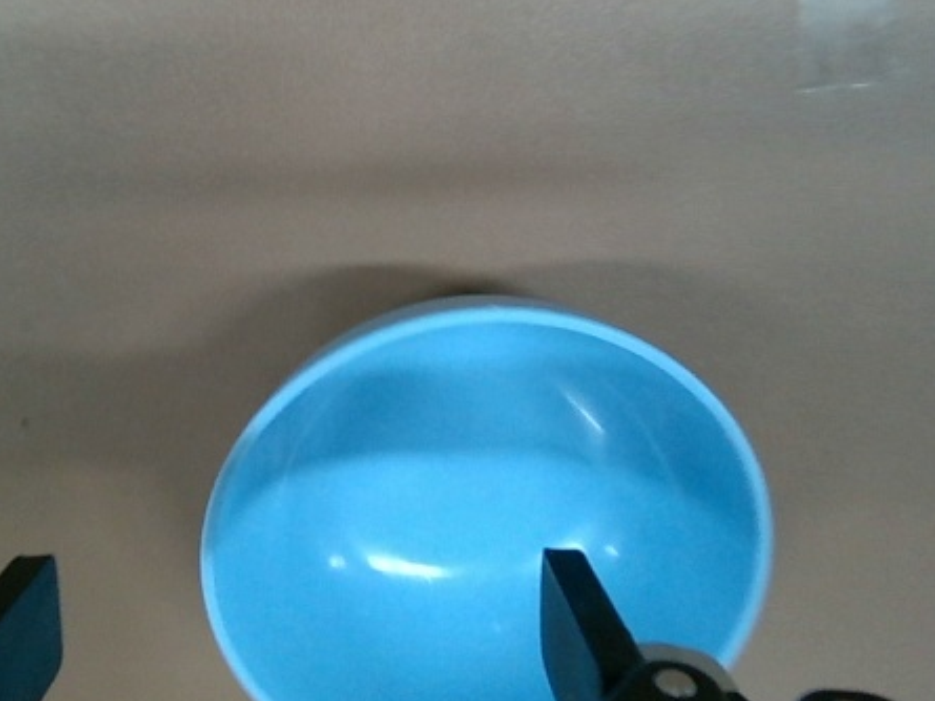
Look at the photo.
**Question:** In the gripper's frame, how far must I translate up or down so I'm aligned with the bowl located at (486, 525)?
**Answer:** Down: 23 millimeters

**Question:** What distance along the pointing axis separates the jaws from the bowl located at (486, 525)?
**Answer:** 75 millimeters

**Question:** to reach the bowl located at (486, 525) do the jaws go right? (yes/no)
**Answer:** Yes

